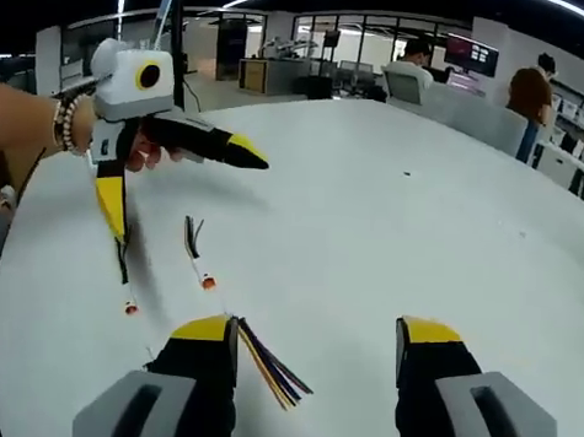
What's the depth to the spot at (392, 344)?

approximately 15.5 centimeters

Estimate depth: the spot at (354, 85).

approximately 467.3 centimeters

How much more depth does the spot at (454, 246) have than the spot at (389, 273)?

approximately 3.2 centimeters

What distance separates the spot at (397, 155) from the camera?

approximately 45.1 centimeters

How far into the scene is the spot at (180, 241), counting from the camera?

approximately 22.7 centimeters

How far does the spot at (257, 6) lie from the point of view of this shot?

approximately 465.4 centimeters

Tell me the distance between the spot at (397, 155) and the spot at (180, 241).

approximately 40.2 centimeters

